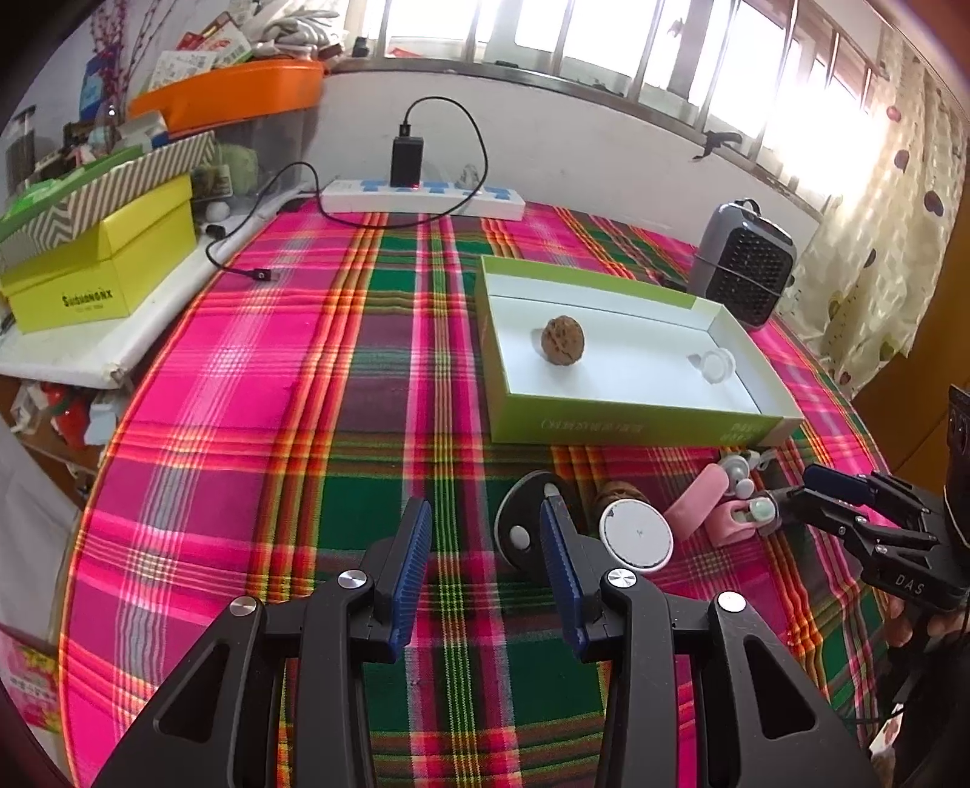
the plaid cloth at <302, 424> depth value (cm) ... 18
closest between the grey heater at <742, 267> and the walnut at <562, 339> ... walnut
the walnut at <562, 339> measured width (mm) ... 28
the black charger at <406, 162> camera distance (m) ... 0.37
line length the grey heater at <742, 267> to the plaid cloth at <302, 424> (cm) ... 41
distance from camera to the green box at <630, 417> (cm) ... 18
